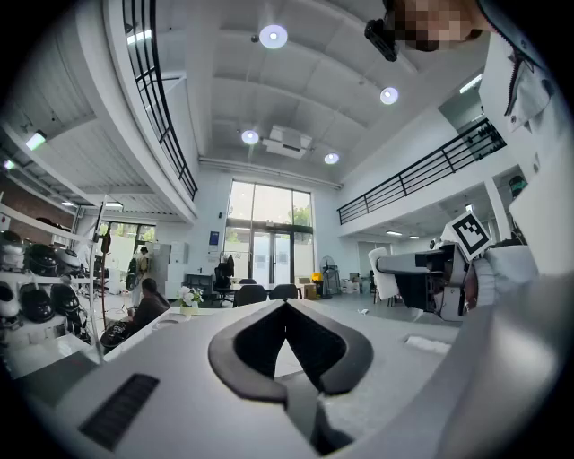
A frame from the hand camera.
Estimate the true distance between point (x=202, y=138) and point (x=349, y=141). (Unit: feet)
Around 18.2 feet
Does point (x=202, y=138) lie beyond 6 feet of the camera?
Yes
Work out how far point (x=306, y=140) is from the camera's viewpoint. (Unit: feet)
Around 13.9 feet
